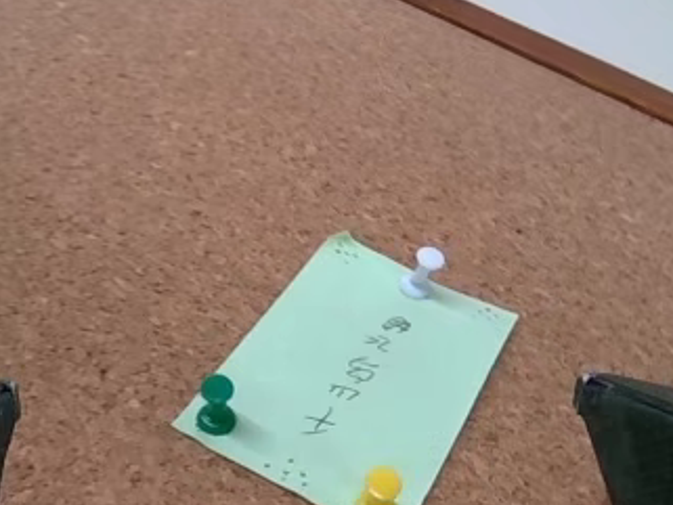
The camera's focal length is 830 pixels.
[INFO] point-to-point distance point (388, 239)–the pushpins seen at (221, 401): 81 mm
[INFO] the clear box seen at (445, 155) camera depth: not visible
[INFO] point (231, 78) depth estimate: 270 mm
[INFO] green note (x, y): (351, 382)
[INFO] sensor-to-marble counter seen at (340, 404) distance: not found
